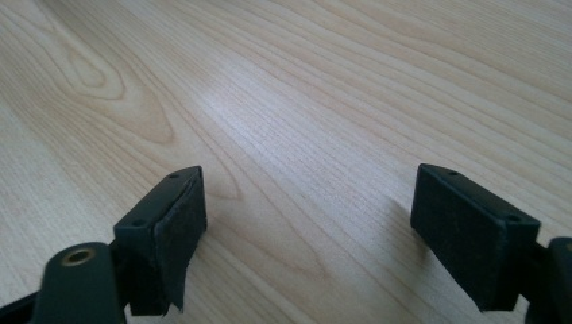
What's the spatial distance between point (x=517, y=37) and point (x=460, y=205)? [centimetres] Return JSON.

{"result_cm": 14.1}

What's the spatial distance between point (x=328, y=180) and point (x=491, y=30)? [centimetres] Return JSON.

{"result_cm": 13.1}

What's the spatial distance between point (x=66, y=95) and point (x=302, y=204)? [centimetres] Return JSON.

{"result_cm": 12.0}

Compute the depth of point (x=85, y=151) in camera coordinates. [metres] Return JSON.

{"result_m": 0.119}

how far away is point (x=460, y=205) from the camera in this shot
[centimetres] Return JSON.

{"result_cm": 6.9}

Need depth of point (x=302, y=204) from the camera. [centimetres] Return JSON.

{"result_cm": 10.8}

